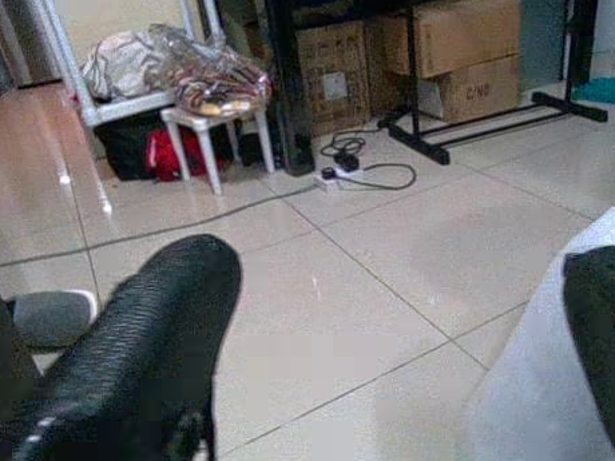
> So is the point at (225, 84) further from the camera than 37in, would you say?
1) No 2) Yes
2
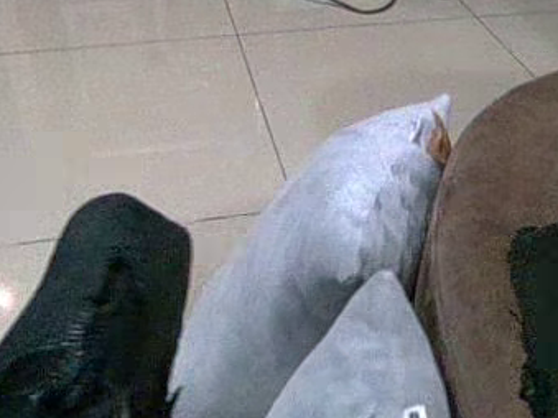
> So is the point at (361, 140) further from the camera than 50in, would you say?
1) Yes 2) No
2
